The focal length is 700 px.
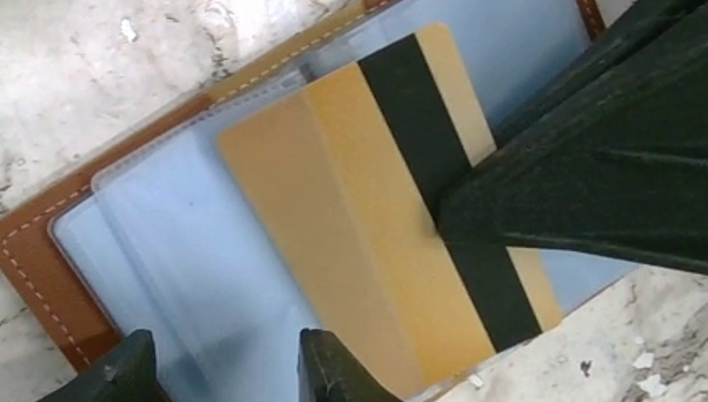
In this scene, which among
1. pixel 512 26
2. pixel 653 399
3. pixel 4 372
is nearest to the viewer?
pixel 4 372

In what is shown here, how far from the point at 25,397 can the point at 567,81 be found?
0.14 meters

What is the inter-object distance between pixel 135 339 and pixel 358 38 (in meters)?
0.08

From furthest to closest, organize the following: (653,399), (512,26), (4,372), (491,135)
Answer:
(653,399) > (512,26) > (491,135) > (4,372)

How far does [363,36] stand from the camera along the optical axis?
0.17 meters

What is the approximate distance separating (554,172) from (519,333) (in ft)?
0.15

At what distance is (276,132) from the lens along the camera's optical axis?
152 millimetres

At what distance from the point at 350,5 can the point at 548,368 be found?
0.12 meters

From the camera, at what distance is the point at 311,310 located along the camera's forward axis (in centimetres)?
16.4

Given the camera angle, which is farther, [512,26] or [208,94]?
[512,26]

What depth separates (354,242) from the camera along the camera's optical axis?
0.16 metres

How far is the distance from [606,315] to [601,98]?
0.10 m

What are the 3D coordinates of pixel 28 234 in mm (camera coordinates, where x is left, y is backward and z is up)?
(68, -140, -7)

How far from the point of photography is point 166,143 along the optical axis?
0.15 m

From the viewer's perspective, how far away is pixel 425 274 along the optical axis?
6.66 inches

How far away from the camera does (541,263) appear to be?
0.18 meters

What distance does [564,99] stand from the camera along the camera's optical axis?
0.513 ft

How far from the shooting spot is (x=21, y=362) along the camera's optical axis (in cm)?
14.4

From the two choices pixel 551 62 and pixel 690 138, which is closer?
pixel 690 138

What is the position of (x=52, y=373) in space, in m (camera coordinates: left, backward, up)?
(0.067, -0.147, -0.038)

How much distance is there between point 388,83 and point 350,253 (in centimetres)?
3.9

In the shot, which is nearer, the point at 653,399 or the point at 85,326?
the point at 85,326

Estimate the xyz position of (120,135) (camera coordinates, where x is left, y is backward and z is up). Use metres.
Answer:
(0.051, -0.150, 0.014)
